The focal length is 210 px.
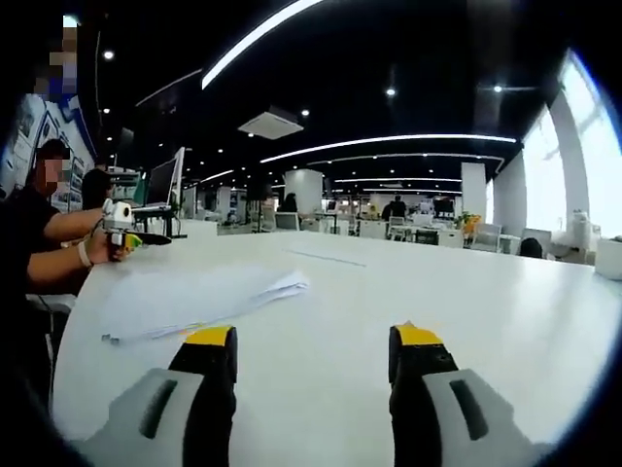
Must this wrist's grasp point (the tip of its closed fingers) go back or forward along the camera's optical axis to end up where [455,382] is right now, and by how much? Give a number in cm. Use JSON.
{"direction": "back", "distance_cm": 8.4}

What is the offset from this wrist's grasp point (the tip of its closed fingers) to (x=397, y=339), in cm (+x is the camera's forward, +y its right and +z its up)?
(-4.2, 3.1, 0.4)

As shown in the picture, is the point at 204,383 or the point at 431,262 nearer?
the point at 204,383

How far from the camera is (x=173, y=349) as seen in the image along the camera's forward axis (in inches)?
5.04

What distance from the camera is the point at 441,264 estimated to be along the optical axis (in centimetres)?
47.3

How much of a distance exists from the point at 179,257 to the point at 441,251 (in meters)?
0.904

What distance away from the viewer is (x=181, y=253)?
0.544 m

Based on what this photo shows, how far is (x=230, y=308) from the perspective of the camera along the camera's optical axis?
23.3cm

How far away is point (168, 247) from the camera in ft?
2.033

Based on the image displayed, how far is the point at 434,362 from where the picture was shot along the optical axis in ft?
0.199

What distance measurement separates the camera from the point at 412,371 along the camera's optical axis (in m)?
0.060

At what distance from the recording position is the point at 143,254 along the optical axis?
47.7 centimetres

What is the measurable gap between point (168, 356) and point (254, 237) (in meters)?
0.895

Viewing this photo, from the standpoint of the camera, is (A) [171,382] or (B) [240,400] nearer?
(A) [171,382]

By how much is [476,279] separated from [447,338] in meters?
0.267

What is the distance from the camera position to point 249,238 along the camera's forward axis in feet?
3.129

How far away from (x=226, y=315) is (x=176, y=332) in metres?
0.068

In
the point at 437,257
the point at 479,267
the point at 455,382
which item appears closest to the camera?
the point at 455,382

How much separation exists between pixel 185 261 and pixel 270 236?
0.601 m

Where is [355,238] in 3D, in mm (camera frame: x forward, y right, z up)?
(1049, 224, -15)

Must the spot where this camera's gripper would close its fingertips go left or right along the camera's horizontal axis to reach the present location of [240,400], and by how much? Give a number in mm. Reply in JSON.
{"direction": "left", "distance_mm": 57}

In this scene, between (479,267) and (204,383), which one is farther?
(479,267)

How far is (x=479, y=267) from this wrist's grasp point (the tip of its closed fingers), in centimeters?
52.7

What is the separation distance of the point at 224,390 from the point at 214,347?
2.4 cm

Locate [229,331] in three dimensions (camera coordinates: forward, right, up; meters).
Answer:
(0.093, -0.043, -0.050)

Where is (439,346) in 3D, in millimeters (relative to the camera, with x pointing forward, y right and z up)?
(70, 59, -51)

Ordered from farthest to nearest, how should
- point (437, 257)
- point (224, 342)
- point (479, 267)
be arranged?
point (437, 257), point (479, 267), point (224, 342)
